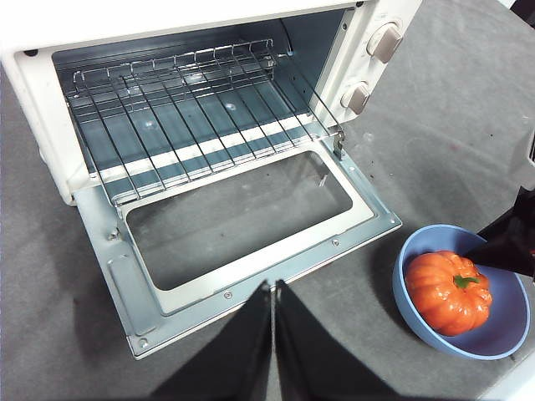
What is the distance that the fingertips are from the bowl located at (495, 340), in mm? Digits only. 345
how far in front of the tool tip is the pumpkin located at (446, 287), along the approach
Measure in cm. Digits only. 20.7
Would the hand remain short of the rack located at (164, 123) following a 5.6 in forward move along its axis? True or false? true
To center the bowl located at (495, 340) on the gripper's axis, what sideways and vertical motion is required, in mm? 215 right / 187 down
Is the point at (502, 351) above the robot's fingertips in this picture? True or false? false
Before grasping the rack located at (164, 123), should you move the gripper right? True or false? false
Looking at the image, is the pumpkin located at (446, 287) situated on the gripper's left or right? right
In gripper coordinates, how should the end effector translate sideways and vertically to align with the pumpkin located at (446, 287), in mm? 164 right / 134 down
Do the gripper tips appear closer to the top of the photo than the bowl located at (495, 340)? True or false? true
